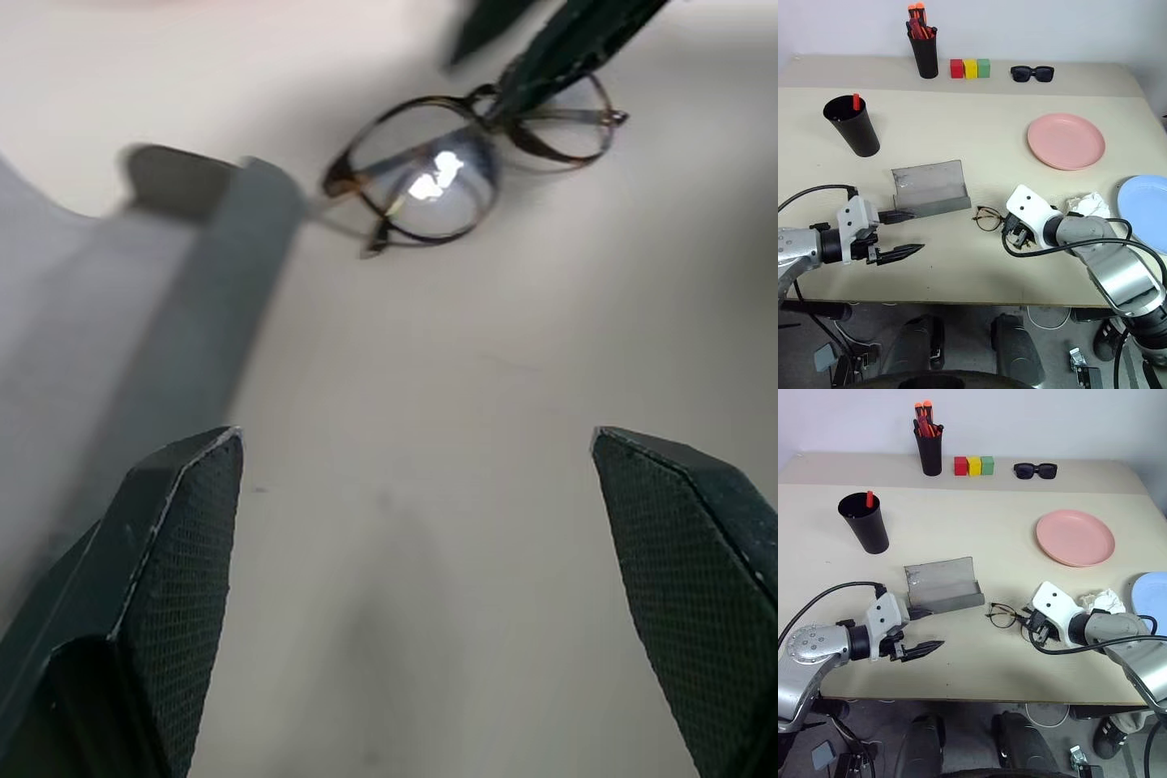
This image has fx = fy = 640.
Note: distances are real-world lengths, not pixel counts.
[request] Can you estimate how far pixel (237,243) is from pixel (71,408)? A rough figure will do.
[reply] 0.06 m
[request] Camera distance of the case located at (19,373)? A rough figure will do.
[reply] 0.17 m
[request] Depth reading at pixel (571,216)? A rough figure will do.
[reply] 0.22 m
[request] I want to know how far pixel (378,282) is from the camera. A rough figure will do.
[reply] 0.20 m
